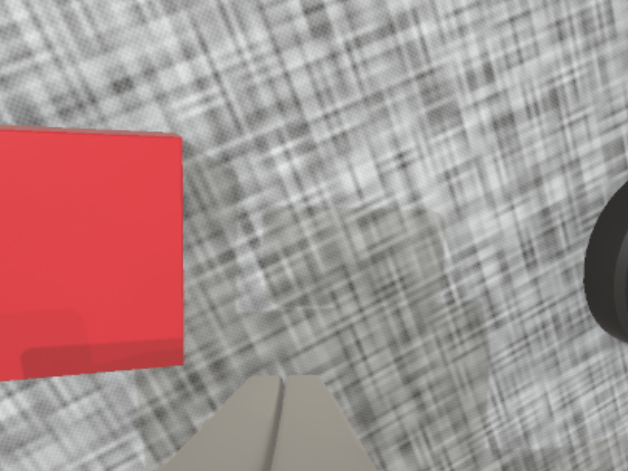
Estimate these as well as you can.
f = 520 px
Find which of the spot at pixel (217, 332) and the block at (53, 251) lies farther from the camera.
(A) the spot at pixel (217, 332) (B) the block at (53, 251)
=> A
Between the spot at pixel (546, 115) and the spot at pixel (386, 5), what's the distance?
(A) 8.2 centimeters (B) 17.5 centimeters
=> A
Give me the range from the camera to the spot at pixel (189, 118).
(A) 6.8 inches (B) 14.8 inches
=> A
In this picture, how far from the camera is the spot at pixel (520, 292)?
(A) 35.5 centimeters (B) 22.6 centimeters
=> B
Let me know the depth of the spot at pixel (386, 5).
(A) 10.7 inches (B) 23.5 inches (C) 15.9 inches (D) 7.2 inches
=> D
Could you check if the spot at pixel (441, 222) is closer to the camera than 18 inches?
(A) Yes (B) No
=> A
